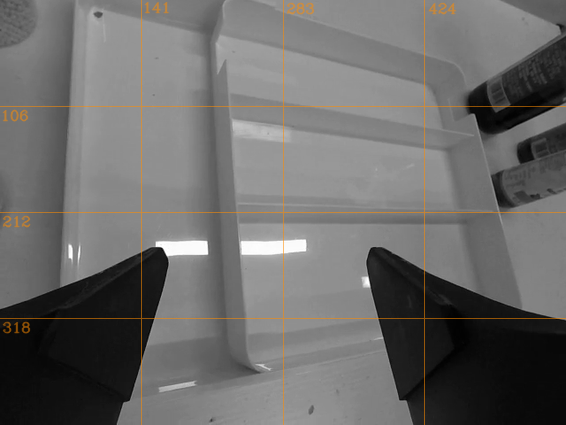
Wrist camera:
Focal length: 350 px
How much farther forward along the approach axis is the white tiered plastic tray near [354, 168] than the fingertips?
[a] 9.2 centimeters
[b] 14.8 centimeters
b
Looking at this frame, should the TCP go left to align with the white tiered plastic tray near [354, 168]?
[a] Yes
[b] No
b
